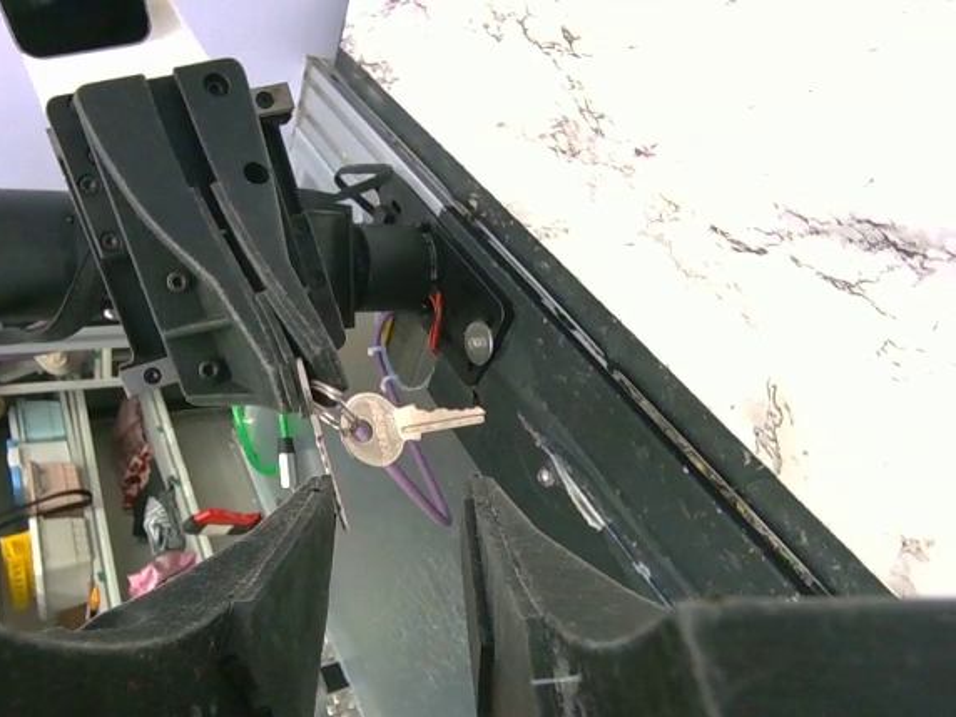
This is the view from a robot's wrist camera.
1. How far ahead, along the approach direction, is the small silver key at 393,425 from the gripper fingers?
0.9 in or so.
